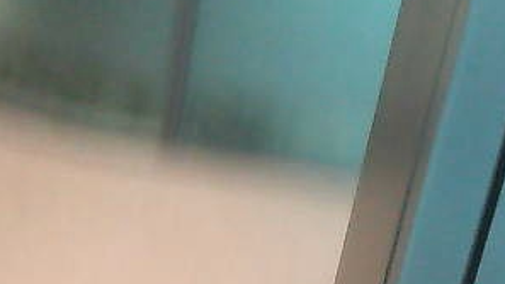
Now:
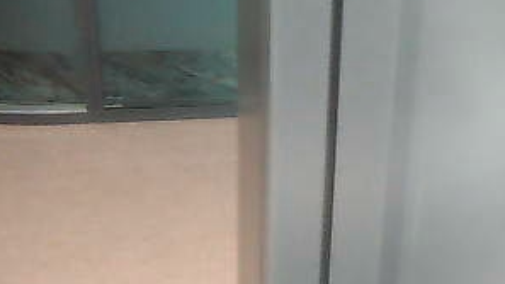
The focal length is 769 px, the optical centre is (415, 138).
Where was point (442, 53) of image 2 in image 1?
out of view
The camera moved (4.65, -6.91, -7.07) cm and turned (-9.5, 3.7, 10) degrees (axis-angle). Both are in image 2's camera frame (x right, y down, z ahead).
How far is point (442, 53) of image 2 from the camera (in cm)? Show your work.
In image 1: out of view, so can't triangulate
Depth by eye ≈ 32.2 cm
